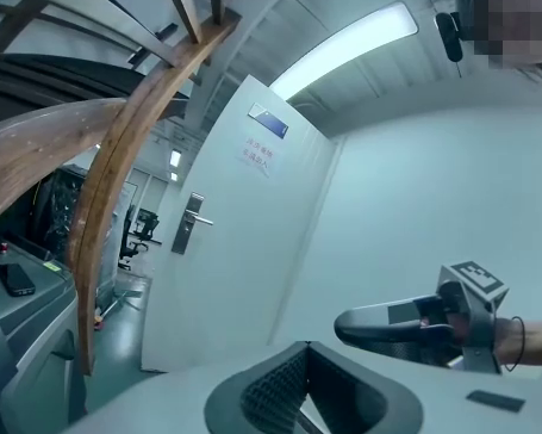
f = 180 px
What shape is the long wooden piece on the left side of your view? Long, narrow and curved
How far would I have to move to get from the white door at (234,280) to the door lock at (179,240) in a straight line? Tell me briefly. 41.5 cm or so.
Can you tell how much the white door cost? No, I can't tell the door's price from this photo.
Now determine: the point at (273,154) or the spot at (195,217), which is farther from the camera? Answer in a sentence. My answer is the point at (273,154).
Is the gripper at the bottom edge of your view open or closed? It is open, with a gap between its two dark jaws.
what depth is the door lock at (179,240) at
Answer in a sentence. I'd estimate 97.0 cm.
Looking at this photo, what's the depth of the white door at (234,280)? Tell me briefly. Maybe 111.3 cm.
